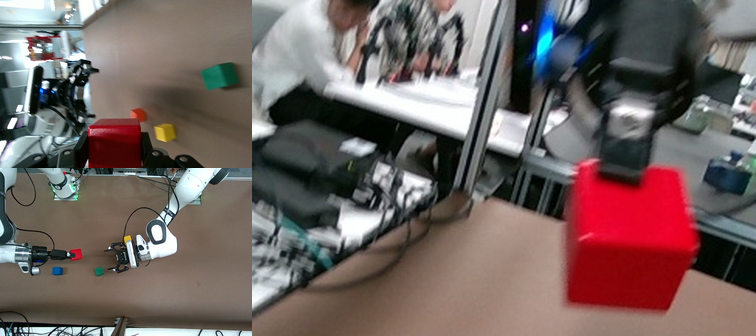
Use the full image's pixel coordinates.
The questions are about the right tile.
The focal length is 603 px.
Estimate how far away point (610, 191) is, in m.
0.374
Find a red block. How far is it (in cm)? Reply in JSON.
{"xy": [629, 237], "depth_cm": 35.0}
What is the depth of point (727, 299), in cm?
120.1
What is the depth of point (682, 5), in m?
0.403
